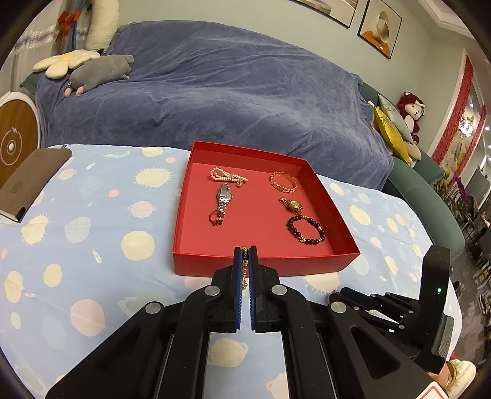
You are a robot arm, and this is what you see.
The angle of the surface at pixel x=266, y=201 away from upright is 88 degrees.
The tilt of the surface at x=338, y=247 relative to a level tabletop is 87 degrees.
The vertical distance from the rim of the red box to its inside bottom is 4.7 cm.
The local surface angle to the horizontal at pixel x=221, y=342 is 0 degrees.
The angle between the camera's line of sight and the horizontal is 40 degrees.
